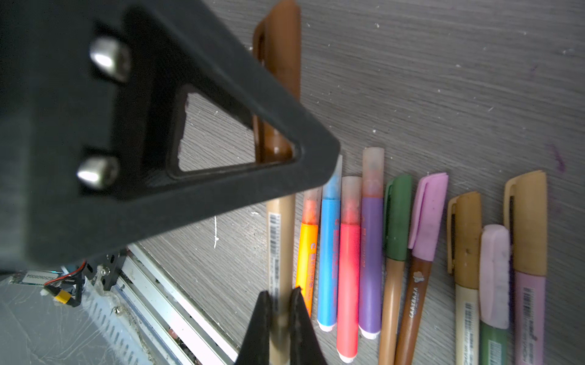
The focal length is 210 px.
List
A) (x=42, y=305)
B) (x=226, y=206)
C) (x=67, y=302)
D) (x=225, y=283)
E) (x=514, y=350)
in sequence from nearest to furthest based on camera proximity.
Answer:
1. (x=226, y=206)
2. (x=514, y=350)
3. (x=225, y=283)
4. (x=67, y=302)
5. (x=42, y=305)

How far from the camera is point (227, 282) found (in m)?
0.213

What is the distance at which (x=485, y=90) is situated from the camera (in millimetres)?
142

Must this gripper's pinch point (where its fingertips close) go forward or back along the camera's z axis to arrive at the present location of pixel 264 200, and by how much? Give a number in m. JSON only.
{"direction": "back", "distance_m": 0.032}

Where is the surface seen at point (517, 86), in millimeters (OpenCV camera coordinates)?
(158, -61, 136)

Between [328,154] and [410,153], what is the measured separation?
123 millimetres

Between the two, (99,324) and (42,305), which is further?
(42,305)

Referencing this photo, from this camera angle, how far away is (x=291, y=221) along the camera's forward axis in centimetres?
7.9

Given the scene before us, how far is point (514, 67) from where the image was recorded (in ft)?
0.450

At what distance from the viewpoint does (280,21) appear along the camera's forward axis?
6.1 centimetres

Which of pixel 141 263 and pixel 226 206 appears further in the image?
pixel 141 263

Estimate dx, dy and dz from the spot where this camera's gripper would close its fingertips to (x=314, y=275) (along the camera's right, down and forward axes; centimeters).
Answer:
(3.0, 2.3, 8.2)

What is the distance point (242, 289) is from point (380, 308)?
0.411ft

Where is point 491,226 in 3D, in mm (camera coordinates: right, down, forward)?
(136, 25, 132)

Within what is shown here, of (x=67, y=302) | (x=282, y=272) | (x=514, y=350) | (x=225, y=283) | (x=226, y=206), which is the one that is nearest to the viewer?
(x=226, y=206)

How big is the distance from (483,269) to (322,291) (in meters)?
0.105

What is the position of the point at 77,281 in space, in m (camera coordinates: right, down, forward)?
(-0.291, 0.131, 0.291)

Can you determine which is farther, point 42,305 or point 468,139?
point 42,305

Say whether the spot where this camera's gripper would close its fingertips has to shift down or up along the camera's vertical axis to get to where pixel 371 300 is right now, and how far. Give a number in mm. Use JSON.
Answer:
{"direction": "down", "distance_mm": 30}

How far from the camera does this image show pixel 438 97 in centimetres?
15.2

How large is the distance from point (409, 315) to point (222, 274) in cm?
16.9

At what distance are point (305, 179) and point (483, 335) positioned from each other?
0.163m

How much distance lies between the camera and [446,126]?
0.149 m

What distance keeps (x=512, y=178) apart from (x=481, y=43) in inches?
3.57

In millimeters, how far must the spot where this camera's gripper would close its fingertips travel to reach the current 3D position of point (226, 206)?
60

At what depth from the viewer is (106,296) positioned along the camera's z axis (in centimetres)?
27.4

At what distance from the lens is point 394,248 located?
5.80 inches
